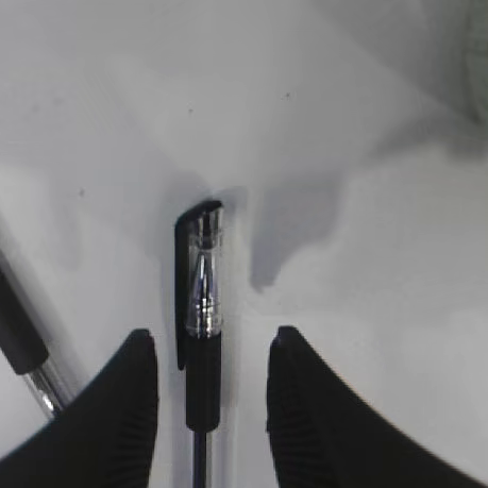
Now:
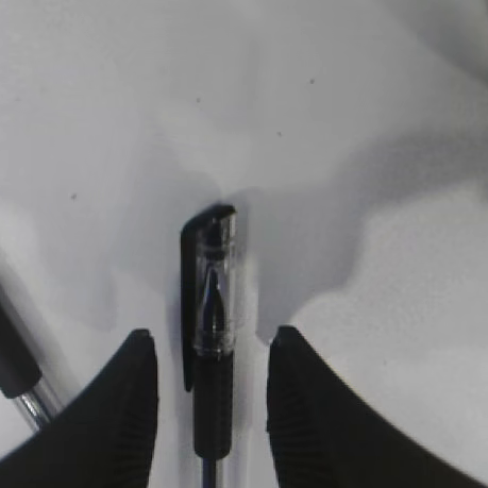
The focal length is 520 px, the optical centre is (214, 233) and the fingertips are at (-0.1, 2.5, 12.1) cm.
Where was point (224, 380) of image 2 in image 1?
[214, 357]
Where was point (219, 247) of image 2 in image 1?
[209, 236]
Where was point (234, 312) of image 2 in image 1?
[222, 293]
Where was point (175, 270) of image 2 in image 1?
[170, 258]
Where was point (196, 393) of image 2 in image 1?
[188, 371]
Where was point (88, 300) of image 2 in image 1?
[91, 284]
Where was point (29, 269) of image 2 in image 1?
[39, 255]
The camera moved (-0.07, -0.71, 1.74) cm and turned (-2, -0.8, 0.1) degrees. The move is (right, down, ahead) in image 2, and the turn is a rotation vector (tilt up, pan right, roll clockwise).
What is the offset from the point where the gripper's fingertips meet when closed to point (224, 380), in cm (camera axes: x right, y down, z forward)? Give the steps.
Match in image 1: (214, 357)
Lens distortion: small
With the camera's turn undone = (214, 357) rotated by (2, 0.8, -0.1) degrees = (221, 338)
Parallax in y = 338 - 380 = -42 px
Pixels from centre = 338 - 233 = 105 px
Depth = (focal length · move down - pixels from centre · move ahead) / parallax = (520 · (-0.71) - 105 · 1.74) / (-42) = (-369.2 - 182.7) / (-42) = -551.9 / (-42) = 13.1 cm
Right of the camera = (x - centre x) · depth / focal length = (224 - 214) · 13.1 / 520 = 0.3 cm
Down from the camera = (y - centre y) · depth / focal length = (380 - 233) · 13.1 / 520 = 3.7 cm
Offset = (right, down, depth) - fingertips = (0.3, 3.7, 13.1) - (-0.1, 2.5, 12.1) = (0.4, 1.2, 1.0) cm
Between the fingers? maybe
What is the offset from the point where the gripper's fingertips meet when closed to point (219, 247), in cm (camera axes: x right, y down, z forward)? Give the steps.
Match in image 1: (209, 236)
Lens distortion: small
With the camera's turn undone = (209, 236) rotated by (2, 0.8, -0.1) degrees = (216, 218)
Parallax in y = 218 - 247 = -29 px
Pixels from centre = 218 - 233 = -15 px
Depth = (focal length · move down - pixels from centre · move ahead) / parallax = (520 · (-0.71) - (-15) · 1.74) / (-29) = (-369.2 - (-26.1)) / (-29) = -343.1 / (-29) = 11.8 cm
Right of the camera = (x - centre x) · depth / focal length = (219 - 214) · 11.8 / 520 = 0.1 cm
Down from the camera = (y - centre y) · depth / focal length = (247 - 233) · 11.8 / 520 = 0.3 cm
Offset = (right, down, depth) - fingertips = (0.1, 0.3, 11.8) - (-0.1, 2.5, 12.1) = (0.2, -2.2, -0.3) cm
Between the fingers? no
